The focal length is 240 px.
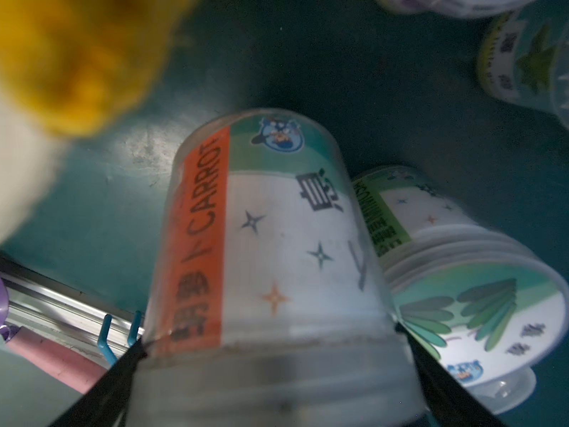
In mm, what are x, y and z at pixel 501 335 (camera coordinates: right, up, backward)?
(90, -48, -112)

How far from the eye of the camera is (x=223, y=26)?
0.127 metres

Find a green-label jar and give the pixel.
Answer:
(467, 295)

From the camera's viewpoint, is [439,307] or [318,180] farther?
[439,307]

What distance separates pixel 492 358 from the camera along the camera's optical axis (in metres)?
0.118

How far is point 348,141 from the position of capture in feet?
0.522

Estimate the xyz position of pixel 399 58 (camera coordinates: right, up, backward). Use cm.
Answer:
(6.4, 8.1, -13.9)

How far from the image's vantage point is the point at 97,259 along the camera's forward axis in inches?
7.83

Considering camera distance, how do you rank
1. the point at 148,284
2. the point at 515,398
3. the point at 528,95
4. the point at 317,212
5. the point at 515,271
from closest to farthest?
the point at 317,212
the point at 515,271
the point at 528,95
the point at 515,398
the point at 148,284

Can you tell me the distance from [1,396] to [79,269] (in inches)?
11.35

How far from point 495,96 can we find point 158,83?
193 millimetres

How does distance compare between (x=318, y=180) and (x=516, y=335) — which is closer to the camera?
(x=318, y=180)

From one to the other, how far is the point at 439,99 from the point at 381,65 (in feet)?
0.132

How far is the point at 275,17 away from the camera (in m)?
0.126

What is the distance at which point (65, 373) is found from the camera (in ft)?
0.736

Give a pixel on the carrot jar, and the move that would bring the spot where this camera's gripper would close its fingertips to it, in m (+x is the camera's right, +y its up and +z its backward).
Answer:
(253,240), offset (-0.004, 0.041, 0.032)

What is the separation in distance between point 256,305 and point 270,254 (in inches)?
0.48

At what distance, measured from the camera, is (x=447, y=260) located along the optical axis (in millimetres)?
97

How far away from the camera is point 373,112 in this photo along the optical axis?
15.1 centimetres
